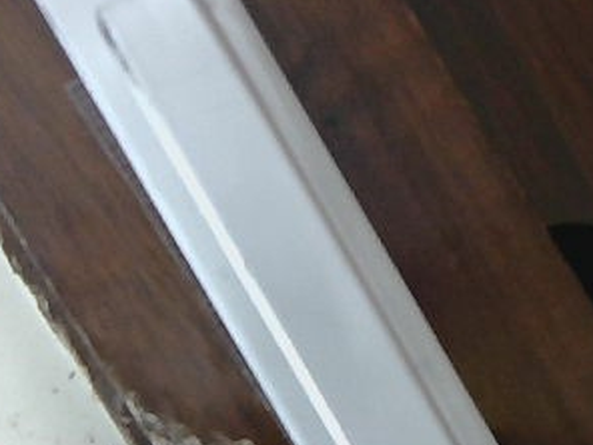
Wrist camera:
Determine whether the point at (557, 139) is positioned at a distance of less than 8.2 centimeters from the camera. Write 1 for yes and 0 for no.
0
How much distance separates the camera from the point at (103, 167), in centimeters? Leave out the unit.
17.5
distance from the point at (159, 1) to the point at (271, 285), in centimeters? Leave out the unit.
4.6
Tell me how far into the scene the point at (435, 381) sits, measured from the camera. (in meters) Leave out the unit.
0.142
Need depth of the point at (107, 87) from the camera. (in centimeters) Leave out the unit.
15.5
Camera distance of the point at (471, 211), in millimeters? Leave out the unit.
174
